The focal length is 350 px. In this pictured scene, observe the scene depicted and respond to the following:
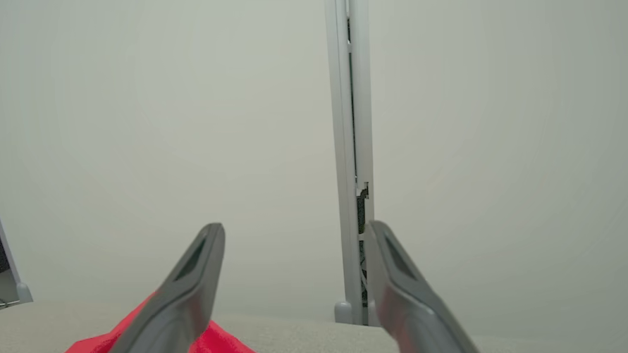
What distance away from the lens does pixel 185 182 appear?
2.520 feet

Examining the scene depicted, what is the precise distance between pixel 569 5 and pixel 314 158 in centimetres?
47.4

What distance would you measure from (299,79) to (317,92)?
4.3cm

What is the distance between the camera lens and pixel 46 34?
0.760 meters

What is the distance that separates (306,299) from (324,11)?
581 millimetres

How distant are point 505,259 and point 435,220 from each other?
0.456 ft

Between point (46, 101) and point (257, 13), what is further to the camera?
point (46, 101)

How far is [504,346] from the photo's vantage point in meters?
0.427

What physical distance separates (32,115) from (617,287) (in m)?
1.295

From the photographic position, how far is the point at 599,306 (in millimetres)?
635

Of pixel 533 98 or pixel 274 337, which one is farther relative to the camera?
pixel 533 98

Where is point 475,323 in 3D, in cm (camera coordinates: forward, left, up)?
(69.9, -31.1, -28.5)

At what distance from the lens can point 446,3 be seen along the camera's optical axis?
1.927 feet

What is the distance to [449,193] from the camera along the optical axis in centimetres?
65.7

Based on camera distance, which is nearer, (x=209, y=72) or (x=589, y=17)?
(x=589, y=17)

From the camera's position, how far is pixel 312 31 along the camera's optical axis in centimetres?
64.1

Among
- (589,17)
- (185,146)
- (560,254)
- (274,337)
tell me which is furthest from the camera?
(185,146)

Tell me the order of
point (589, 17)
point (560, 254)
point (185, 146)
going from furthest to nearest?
point (185, 146) → point (560, 254) → point (589, 17)

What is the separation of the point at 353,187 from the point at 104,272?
693 millimetres

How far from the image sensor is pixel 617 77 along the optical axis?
551 millimetres

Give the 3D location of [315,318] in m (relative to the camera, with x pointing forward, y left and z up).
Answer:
(0.770, -0.002, -0.313)

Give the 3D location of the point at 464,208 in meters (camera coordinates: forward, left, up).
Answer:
(0.656, -0.272, -0.060)

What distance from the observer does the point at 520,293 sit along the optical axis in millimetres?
664
